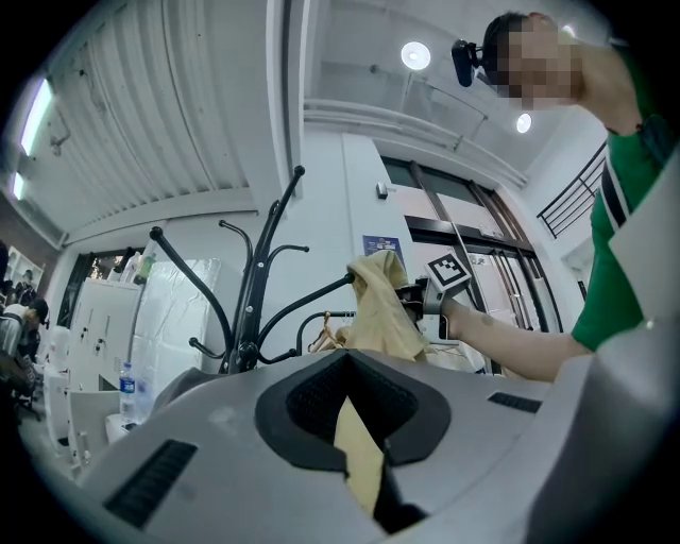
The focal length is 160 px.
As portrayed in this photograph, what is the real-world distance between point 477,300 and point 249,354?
203.4 centimetres

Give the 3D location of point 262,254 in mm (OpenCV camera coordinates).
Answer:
(-170, -37, 322)

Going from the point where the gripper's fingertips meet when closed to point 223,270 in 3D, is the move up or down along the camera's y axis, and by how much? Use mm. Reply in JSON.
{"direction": "up", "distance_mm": 59}

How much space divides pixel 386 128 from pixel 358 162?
59.01 inches

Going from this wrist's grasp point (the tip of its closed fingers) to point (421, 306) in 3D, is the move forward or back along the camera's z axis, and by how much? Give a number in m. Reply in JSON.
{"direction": "forward", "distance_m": 0.153}

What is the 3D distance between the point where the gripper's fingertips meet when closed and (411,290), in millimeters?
202

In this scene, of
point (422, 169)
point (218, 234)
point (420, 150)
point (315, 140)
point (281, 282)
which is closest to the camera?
point (281, 282)

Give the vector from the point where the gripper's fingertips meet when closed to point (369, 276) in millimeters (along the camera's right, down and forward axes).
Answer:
(40, -44, 173)

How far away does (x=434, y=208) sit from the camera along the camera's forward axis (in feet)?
7.089

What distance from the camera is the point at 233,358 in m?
0.210

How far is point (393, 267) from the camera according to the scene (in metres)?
0.297

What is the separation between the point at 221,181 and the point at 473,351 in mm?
2224

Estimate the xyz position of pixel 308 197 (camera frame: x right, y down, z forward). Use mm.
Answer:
(-310, -687, 1378)

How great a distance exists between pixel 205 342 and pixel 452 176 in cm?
447.2

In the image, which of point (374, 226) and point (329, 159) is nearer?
point (374, 226)

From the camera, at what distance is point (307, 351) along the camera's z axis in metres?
0.785

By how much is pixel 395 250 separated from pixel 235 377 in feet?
4.053

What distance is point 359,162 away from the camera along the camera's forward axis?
1.788 metres

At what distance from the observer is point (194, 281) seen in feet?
0.651

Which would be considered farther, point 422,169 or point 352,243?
point 422,169

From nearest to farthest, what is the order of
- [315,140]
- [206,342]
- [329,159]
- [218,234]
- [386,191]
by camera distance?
1. [206,342]
2. [218,234]
3. [386,191]
4. [329,159]
5. [315,140]

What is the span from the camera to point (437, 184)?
263.0cm

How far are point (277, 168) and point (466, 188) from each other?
4018 millimetres

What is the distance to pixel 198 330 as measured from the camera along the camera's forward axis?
0.391 metres

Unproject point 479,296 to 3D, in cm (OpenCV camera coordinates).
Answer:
(147.7, 27.2, 140.9)

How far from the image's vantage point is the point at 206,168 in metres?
0.948
